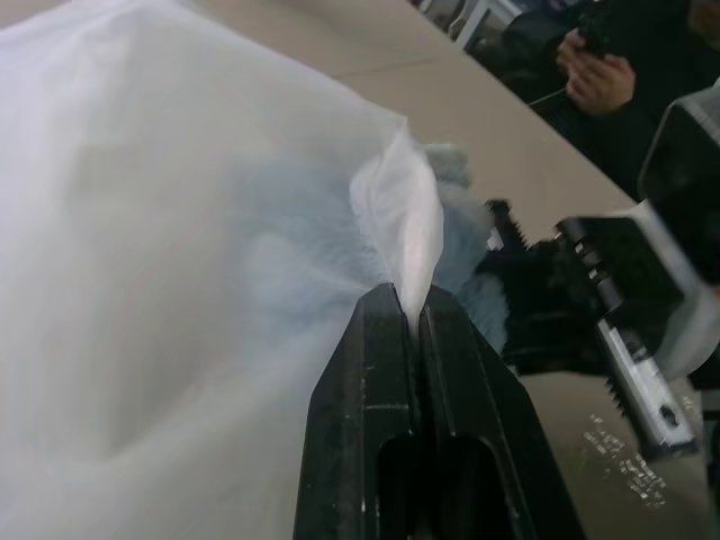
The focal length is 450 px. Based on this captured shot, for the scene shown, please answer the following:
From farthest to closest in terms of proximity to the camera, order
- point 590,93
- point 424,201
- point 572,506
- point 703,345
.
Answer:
point 590,93, point 703,345, point 424,201, point 572,506

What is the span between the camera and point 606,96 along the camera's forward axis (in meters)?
0.858

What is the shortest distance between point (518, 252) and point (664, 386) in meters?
0.061

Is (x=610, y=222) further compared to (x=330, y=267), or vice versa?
(x=610, y=222)

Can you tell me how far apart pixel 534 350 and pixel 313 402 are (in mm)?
115

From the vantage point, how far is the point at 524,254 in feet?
0.524

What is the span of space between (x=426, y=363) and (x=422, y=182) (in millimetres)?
47

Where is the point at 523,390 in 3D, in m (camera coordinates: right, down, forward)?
(0.024, 0.017, 0.064)

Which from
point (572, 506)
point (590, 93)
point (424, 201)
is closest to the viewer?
point (572, 506)

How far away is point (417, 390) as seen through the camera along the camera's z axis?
0.068 metres

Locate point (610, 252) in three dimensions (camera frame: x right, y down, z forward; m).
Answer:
(0.082, -0.006, 0.145)

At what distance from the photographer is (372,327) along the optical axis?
7.3 cm

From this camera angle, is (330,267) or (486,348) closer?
(486,348)

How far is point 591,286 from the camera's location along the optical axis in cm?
14.4

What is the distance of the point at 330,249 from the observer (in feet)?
0.373

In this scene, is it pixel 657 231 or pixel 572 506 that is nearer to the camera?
pixel 572 506

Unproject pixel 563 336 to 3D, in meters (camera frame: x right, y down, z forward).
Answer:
(0.071, 0.023, 0.157)

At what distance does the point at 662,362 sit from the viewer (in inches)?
6.19

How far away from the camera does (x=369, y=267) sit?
0.112 meters

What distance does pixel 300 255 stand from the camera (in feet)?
0.374

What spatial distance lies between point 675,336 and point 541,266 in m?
0.051
